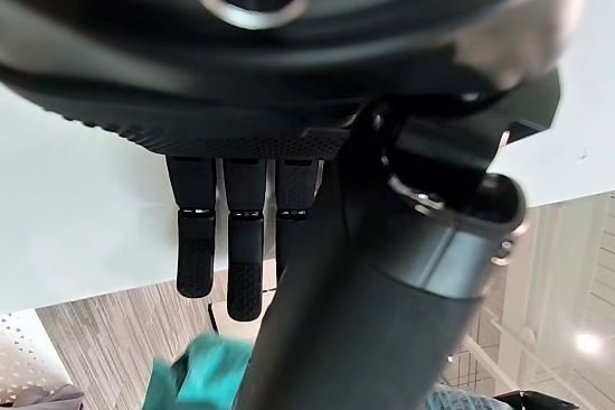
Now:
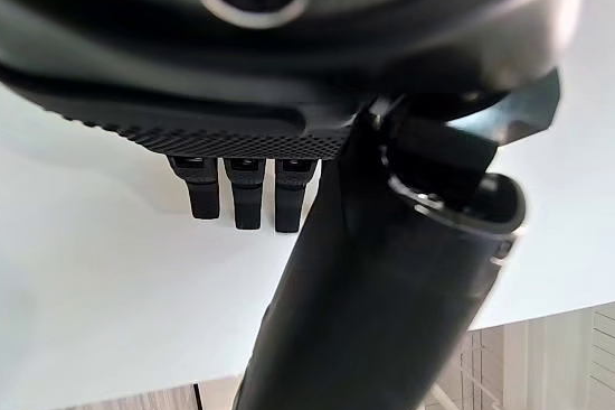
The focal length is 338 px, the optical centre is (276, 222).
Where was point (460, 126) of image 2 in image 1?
moved
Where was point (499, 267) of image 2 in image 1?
on the gripper
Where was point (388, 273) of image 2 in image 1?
on the gripper
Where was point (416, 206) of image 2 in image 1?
on the gripper
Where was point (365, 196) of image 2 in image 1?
on the gripper
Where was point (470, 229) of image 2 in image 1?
on the gripper
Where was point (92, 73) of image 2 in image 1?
on the gripper
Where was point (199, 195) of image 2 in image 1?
moved
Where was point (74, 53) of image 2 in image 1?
on the gripper
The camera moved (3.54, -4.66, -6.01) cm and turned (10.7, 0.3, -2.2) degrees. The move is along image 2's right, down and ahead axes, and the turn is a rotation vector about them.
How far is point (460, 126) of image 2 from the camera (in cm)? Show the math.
Same point in image 1: it moved, so can't triangulate
Estimated depth ≈ 6.8 cm
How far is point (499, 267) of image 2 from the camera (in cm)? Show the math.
Same point in image 1: it moves with the camera, so can't triangulate
Estimated depth ≈ 6.6 cm
